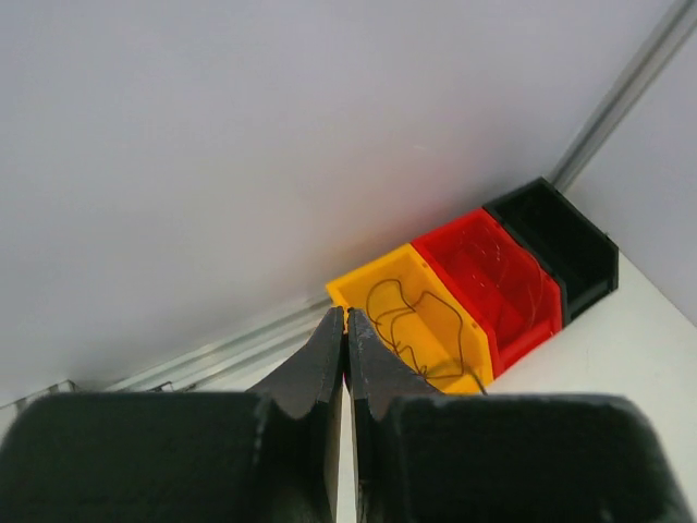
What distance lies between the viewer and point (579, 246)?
58.5cm

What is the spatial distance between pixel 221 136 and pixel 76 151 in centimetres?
9.1

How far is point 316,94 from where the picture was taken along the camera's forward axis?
1.043 feet

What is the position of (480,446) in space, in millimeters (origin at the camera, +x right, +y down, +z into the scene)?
(9, 13, 31)

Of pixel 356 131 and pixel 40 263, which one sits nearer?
pixel 40 263

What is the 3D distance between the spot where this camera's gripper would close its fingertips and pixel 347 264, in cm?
40.6

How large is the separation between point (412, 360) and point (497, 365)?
96 mm

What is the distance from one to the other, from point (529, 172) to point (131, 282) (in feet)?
1.78

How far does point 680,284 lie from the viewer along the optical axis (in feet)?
1.95

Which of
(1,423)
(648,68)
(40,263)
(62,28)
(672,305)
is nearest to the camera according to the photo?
(62,28)

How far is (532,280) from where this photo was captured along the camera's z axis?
523 millimetres

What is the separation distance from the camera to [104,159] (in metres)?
0.27

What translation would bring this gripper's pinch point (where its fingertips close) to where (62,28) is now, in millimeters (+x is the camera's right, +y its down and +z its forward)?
(-140, -134, 58)

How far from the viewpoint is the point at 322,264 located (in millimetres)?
523

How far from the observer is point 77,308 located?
0.37m

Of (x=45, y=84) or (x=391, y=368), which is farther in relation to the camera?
(x=45, y=84)

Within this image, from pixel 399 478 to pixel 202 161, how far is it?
31.9cm

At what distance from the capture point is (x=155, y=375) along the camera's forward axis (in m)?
0.49

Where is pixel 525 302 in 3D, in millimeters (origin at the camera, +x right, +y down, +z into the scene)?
(221, 43, 540)

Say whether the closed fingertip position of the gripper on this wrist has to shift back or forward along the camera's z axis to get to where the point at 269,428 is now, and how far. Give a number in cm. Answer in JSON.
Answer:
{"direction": "back", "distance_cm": 11.3}

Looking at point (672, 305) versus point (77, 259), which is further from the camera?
point (672, 305)

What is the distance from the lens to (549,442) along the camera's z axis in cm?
3.1

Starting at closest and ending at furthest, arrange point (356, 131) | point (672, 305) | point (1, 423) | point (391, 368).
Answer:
1. point (391, 368)
2. point (356, 131)
3. point (1, 423)
4. point (672, 305)

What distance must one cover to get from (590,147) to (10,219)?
685 mm

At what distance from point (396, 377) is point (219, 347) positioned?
1.528ft

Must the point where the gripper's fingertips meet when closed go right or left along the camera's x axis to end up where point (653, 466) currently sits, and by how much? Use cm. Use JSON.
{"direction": "right", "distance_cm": 2.4}

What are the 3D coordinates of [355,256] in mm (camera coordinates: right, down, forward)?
(5, -15, 550)
